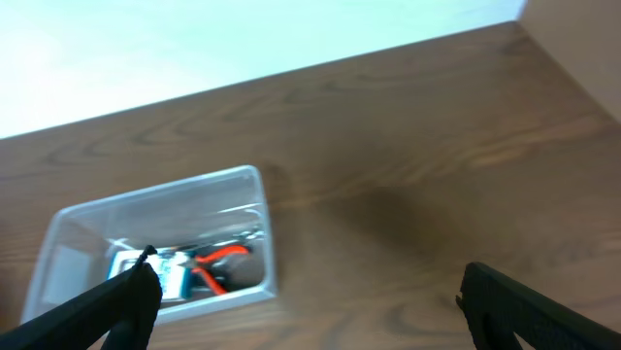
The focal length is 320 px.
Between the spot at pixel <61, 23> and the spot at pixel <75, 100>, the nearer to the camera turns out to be the spot at pixel <61, 23>.
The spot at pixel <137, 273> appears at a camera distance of 8.6 centimeters.
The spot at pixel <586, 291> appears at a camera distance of 40.7 centimeters.
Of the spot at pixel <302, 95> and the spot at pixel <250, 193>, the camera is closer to the spot at pixel <250, 193>.
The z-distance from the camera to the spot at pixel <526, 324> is 6.6 centimeters.
